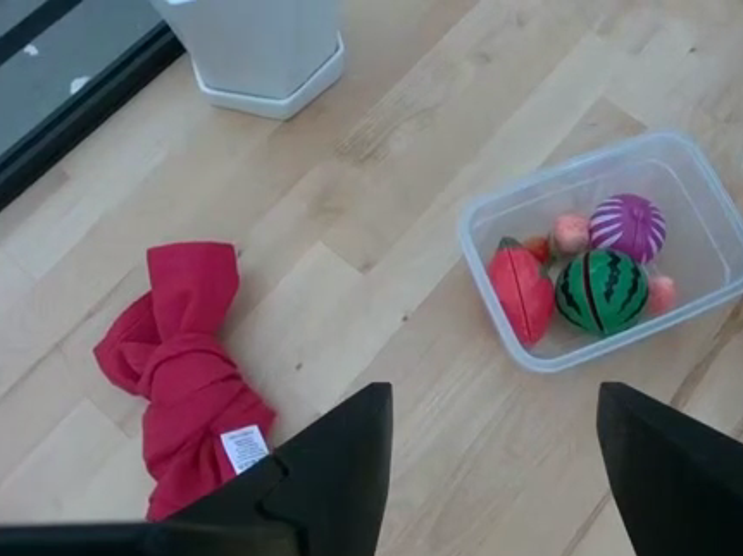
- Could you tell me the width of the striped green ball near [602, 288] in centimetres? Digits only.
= 6
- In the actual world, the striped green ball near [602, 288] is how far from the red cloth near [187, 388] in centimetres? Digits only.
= 27
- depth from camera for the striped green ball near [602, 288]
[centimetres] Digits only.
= 36
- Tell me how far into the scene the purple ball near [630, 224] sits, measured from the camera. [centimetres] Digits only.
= 40
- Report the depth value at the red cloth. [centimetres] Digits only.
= 35
